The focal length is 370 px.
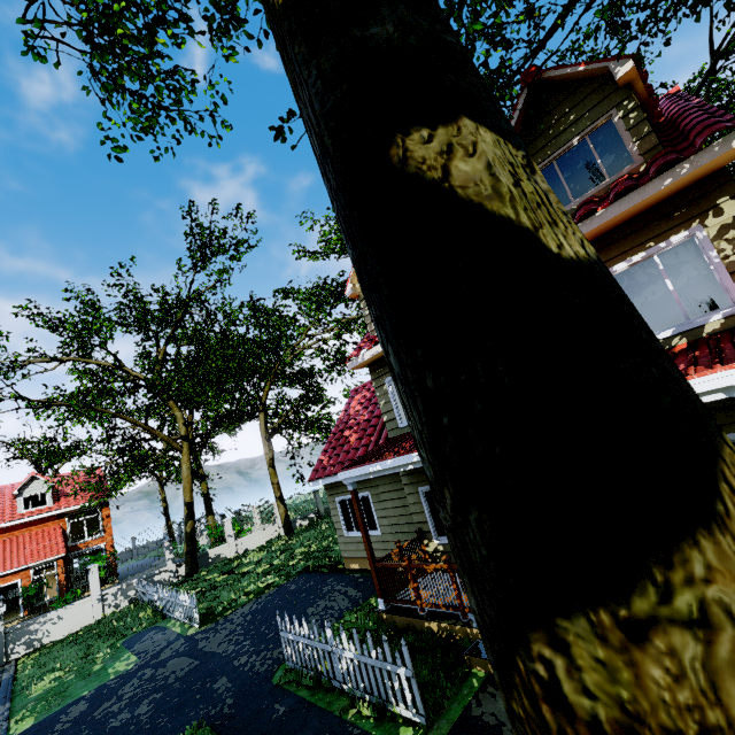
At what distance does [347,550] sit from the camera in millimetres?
13320

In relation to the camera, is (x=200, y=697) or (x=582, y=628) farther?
(x=200, y=697)

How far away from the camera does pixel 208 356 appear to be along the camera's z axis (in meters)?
22.2

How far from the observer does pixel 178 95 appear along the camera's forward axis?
984 centimetres

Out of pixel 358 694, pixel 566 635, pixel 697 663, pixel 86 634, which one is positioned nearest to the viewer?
pixel 697 663

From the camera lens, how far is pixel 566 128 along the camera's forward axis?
21.8 ft

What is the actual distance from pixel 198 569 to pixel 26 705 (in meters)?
9.47

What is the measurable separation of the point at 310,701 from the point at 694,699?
321 inches

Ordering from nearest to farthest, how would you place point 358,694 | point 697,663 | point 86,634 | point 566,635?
1. point 697,663
2. point 566,635
3. point 358,694
4. point 86,634

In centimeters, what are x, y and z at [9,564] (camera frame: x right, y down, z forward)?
(-2313, 1274, 2377)

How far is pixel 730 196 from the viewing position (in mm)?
5195

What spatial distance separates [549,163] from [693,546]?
26.5 ft

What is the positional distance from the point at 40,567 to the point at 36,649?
11800 mm

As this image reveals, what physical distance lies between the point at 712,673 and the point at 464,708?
6.44 metres

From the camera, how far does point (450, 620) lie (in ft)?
22.2

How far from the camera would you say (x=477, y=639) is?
6281 millimetres

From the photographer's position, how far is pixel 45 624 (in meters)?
16.2

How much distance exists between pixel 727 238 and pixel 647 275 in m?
1.00

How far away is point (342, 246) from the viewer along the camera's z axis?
33281mm

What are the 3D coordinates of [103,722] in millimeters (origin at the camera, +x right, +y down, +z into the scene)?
(-5648, 7617, 7875)

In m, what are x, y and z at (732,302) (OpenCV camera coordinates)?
(5.22, -0.93, 5.27)

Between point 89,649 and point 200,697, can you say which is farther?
point 89,649

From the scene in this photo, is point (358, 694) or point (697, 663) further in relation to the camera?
point (358, 694)
